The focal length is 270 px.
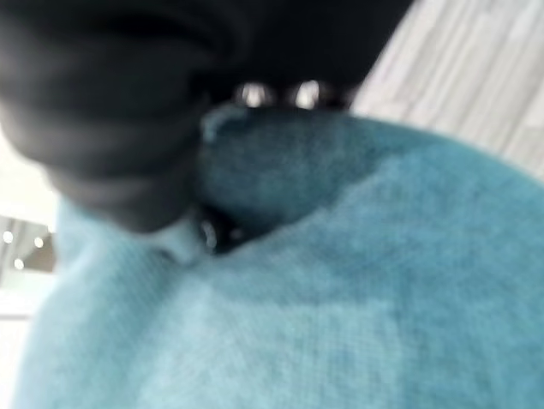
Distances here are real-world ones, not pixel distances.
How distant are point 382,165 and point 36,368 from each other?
11.2cm

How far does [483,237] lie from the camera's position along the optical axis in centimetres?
6.5

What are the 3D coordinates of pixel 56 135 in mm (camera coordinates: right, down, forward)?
(-39, -12, 48)

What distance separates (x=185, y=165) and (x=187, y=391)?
54 mm

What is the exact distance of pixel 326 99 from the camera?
9.5 centimetres

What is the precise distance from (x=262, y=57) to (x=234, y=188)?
35 mm

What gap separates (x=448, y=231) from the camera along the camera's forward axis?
0.219ft

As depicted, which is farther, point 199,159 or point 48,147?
point 199,159

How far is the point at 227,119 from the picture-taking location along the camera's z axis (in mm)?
86

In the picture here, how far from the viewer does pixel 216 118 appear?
0.086 m

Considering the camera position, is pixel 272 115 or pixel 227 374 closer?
pixel 227 374

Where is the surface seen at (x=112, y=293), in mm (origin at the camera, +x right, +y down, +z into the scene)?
(-47, 27, 77)

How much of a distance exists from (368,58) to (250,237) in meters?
0.062

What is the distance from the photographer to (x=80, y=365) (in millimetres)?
69

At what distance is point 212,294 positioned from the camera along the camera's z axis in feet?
0.239

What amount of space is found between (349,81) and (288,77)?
0.069ft

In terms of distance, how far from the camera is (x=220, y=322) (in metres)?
0.068

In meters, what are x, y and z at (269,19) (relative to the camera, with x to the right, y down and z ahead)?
(-0.001, -0.039, 0.059)

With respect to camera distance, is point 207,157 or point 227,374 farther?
point 207,157

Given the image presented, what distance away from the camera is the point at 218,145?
0.083 meters

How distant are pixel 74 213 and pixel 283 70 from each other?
0.275 ft
